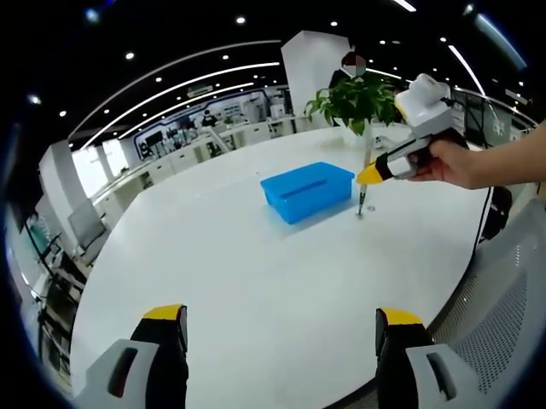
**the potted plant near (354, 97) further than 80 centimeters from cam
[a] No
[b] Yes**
a

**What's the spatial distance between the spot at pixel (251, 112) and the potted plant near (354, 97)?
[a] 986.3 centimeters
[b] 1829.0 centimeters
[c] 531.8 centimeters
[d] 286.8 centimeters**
d

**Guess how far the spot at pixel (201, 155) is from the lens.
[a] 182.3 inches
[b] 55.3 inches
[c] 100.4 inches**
c

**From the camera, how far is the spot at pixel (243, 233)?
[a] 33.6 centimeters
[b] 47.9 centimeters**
a

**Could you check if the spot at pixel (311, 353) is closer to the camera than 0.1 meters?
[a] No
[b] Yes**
a

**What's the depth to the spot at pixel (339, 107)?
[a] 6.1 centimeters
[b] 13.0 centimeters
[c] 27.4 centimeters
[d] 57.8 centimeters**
d

